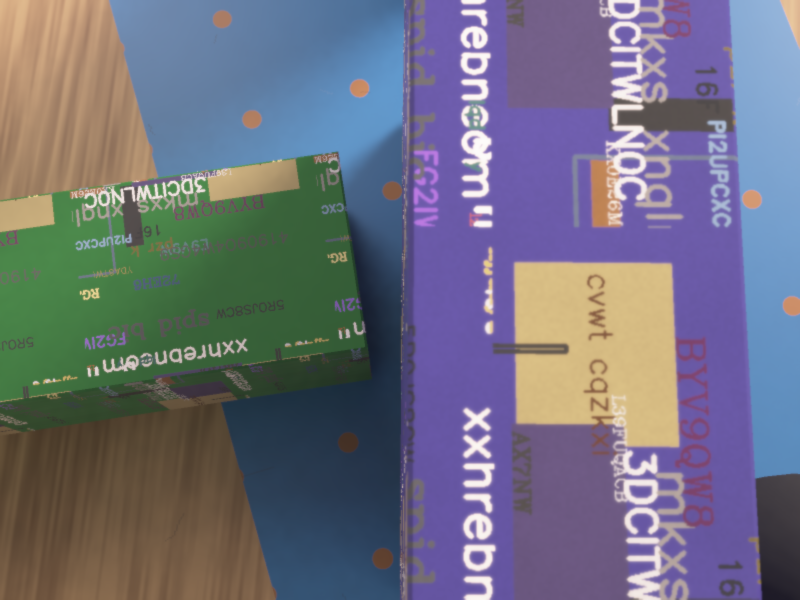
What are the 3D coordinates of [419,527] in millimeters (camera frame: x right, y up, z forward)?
(3, -33, 175)

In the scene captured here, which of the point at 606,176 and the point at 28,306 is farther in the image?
the point at 28,306

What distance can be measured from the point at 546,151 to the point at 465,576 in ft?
0.21

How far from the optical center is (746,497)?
17.6 centimetres

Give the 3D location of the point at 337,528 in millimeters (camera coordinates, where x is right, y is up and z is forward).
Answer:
(-24, -88, 463)

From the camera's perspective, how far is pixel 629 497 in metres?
0.18

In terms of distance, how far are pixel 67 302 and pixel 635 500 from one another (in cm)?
27.4

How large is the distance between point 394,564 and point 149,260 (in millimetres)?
150

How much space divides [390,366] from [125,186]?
127 millimetres

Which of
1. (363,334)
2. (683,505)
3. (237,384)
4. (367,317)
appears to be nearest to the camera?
(683,505)

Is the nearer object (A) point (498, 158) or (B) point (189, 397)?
(A) point (498, 158)

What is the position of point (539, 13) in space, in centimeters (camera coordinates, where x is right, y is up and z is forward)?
(2.2, 4.5, 19.1)

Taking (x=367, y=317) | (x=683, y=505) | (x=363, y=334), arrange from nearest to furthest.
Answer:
1. (x=683, y=505)
2. (x=363, y=334)
3. (x=367, y=317)

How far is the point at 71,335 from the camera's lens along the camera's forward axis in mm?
404

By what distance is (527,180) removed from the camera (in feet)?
0.61

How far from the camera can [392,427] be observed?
1.544ft

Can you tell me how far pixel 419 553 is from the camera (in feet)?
0.57

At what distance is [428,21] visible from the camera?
0.19 meters

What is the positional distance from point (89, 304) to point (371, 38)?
0.17m

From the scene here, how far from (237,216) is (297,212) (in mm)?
21

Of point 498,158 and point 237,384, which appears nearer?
point 498,158

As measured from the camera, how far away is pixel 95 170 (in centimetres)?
49.2

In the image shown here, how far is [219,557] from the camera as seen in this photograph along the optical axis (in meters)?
0.46
